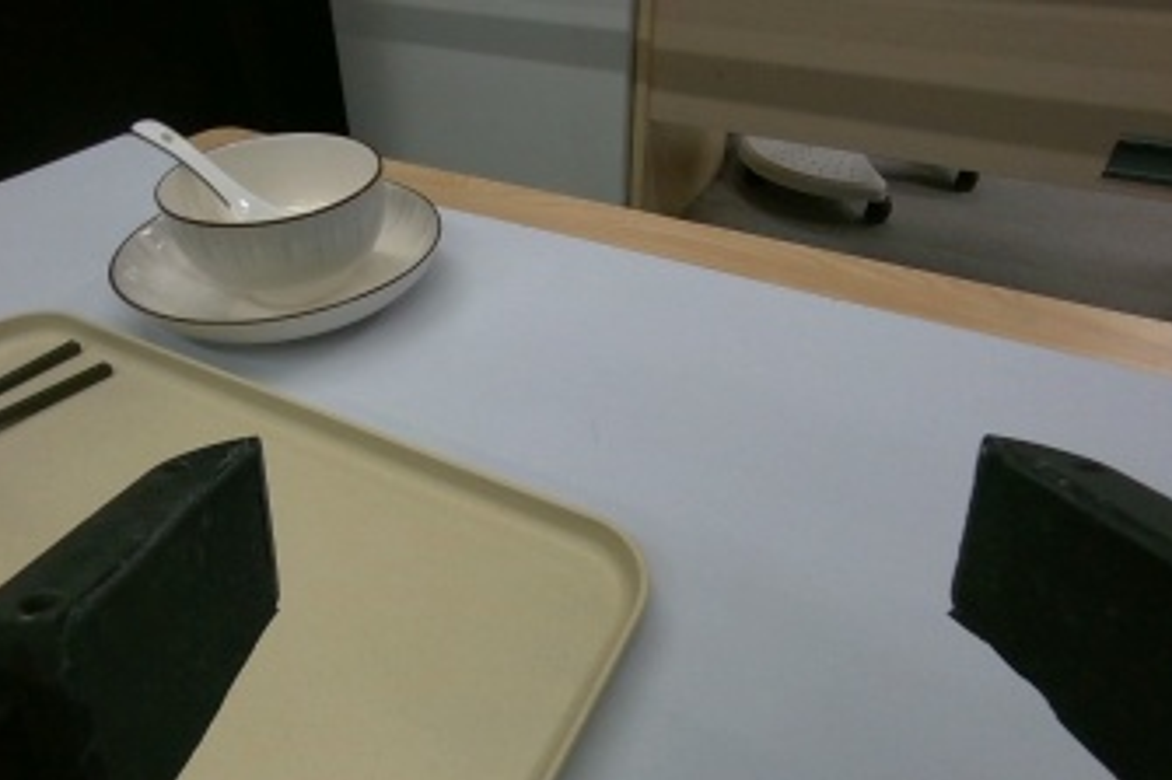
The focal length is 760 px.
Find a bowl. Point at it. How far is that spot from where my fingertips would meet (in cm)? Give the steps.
Where the fingertips would meet: pixel (604, 463), depth: about 11.2 cm
Bowl: pixel (281, 257), depth: about 36.3 cm
Ahead = object depth - fingertip depth = 36.3 - 11.2 = 25.1 cm
Right of the fingertips: about -13.4 cm
Down from the fingertips: about -8.4 cm
Straight-line distance = sqrt(ahead^2 + right^2 + down^2) = sqrt(25.1^2 + (-13.4)^2 + (-8.4)^2) = 29.7 cm
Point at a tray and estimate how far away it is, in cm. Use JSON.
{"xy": [393, 732], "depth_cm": 23.0}
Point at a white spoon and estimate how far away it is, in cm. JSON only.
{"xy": [204, 166], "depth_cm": 40.4}
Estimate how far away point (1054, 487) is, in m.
0.081
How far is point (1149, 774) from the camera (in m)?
0.072
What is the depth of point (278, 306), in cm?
39.3
